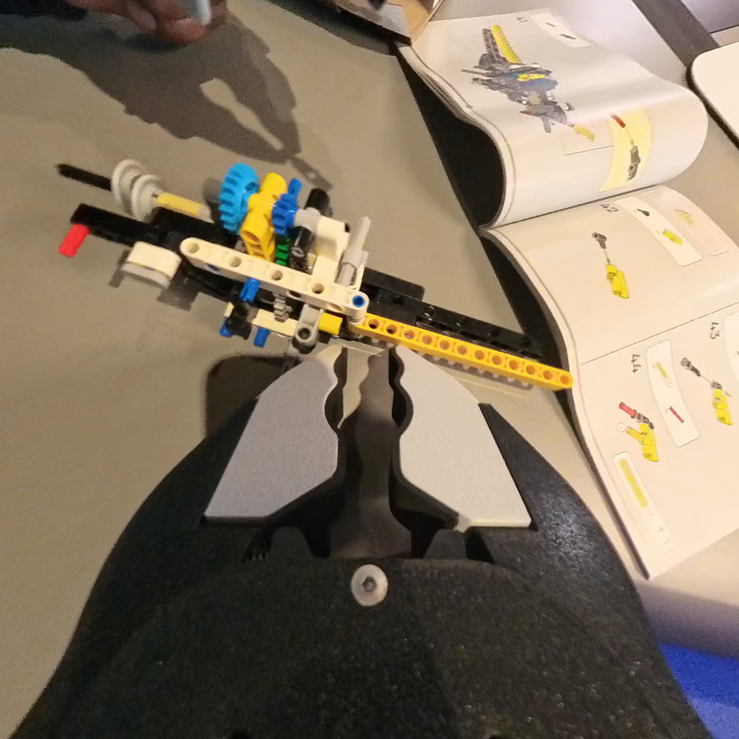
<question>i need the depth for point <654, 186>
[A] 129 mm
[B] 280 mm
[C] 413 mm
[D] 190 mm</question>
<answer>D</answer>
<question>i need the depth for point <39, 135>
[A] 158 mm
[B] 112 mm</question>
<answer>A</answer>
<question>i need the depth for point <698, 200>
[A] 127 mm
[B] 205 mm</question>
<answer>B</answer>
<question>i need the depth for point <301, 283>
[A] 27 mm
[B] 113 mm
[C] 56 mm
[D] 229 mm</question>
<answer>B</answer>
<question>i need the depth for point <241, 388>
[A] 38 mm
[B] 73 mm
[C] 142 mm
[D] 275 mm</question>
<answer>C</answer>
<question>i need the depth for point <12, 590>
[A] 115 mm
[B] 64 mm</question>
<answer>A</answer>
